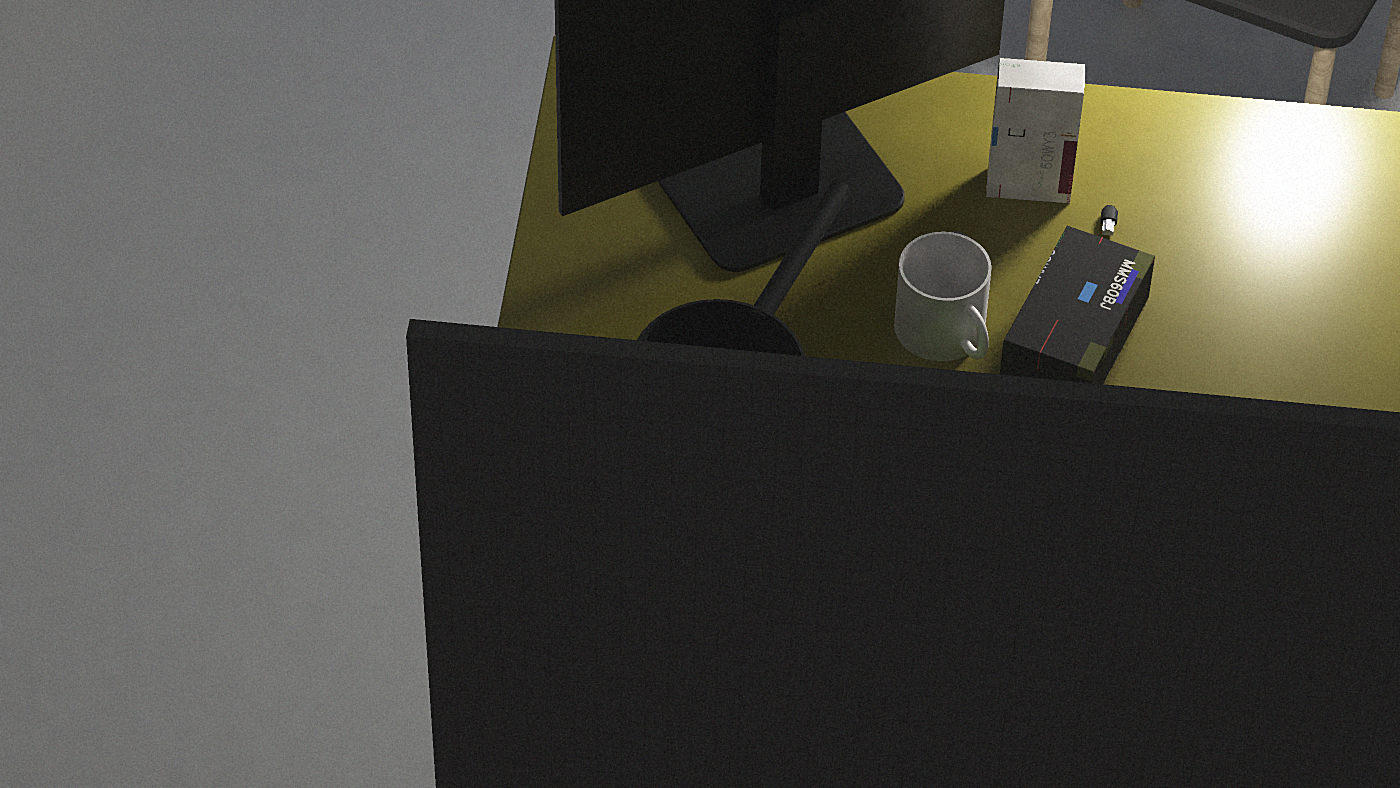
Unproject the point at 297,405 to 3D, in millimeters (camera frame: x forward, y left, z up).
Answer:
(5032, 519, -15)

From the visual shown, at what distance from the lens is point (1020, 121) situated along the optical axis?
3947 millimetres

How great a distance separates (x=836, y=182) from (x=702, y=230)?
179 mm

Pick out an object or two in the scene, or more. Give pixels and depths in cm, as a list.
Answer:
- mug (943,297): 394.2 cm
- box (1035,130): 395.4 cm

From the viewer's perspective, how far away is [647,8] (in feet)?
12.248

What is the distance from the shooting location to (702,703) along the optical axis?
12.113 ft

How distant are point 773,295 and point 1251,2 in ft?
4.233

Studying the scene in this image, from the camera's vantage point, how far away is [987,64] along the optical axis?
544.8 cm

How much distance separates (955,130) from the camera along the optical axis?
409.8 centimetres

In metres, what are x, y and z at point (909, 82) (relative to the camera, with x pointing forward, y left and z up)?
(4.010, -0.215, 0.320)

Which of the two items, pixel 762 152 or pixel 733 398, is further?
pixel 762 152

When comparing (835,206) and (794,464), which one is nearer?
(794,464)

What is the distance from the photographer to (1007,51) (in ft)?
17.930

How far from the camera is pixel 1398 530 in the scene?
3379mm

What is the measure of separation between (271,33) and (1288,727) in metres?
2.324

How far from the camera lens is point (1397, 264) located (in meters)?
3.985

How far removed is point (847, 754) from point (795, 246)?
1.657 feet

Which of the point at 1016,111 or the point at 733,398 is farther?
the point at 1016,111
